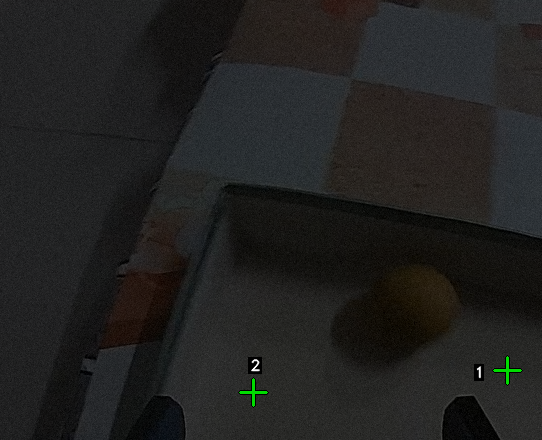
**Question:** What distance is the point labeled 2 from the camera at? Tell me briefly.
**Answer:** I'd say 0.152 meters.

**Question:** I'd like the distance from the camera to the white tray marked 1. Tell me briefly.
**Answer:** Its depth is about 0.144 meters.

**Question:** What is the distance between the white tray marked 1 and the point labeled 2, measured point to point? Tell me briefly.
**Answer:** Best guess: 0.085 meters.

